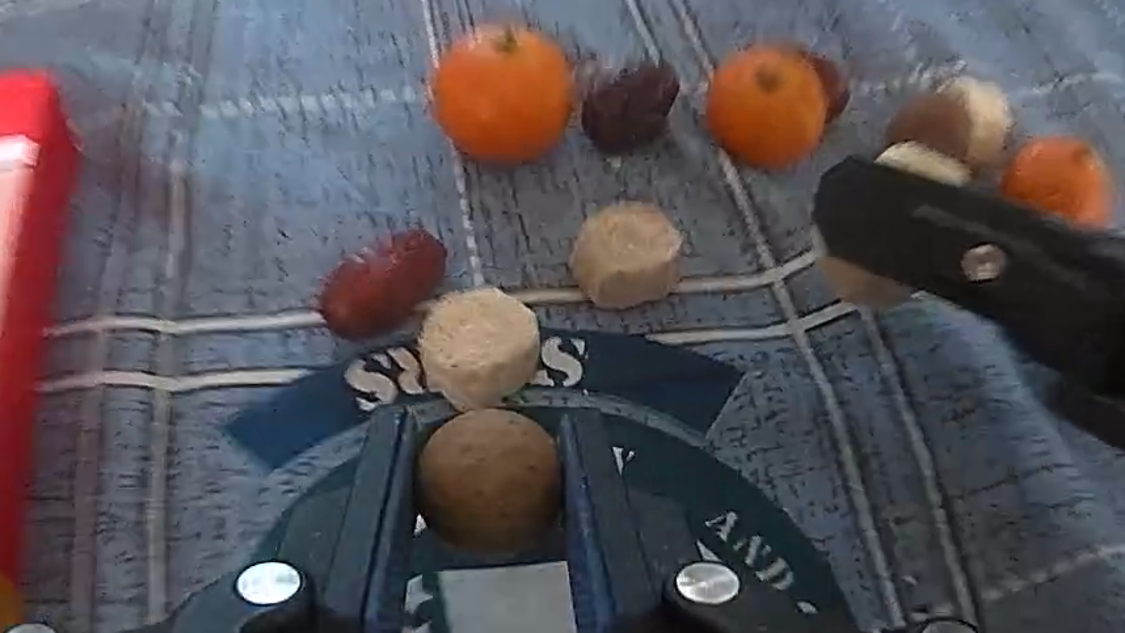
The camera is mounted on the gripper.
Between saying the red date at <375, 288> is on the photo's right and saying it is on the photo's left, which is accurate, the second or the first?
the second
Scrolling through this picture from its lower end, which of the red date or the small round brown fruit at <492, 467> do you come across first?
the small round brown fruit
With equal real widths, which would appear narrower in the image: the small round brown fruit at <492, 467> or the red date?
the red date
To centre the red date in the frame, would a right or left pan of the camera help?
left
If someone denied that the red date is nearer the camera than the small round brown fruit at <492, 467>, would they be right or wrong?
right
